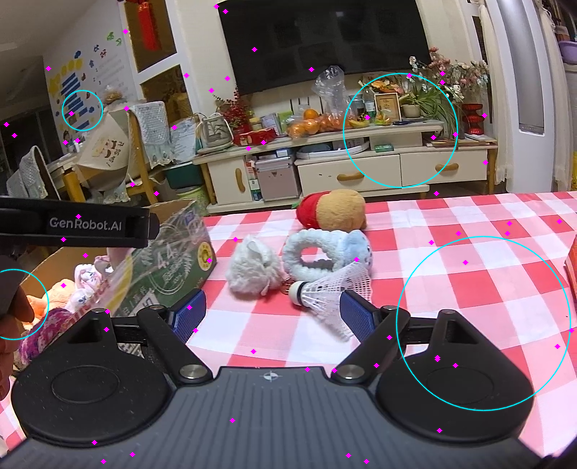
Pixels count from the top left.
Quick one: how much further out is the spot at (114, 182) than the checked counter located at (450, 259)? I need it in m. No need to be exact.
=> The gap is 1.1 m.
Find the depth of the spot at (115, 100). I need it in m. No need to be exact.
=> Around 1.6 m.
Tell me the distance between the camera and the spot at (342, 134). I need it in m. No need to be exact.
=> Estimated at 1.2 m.
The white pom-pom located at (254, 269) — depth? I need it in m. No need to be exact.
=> 0.3 m or so.
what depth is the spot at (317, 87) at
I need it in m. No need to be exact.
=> It's about 1.2 m away.
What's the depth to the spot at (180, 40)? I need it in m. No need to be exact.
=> I'd say 1.4 m.
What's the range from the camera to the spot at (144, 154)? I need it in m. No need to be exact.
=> The spot at (144, 154) sits about 1.4 m away.
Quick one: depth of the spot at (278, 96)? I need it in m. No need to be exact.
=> About 1.4 m from the camera.
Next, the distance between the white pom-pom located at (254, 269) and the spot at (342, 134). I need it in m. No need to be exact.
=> About 1.1 m.
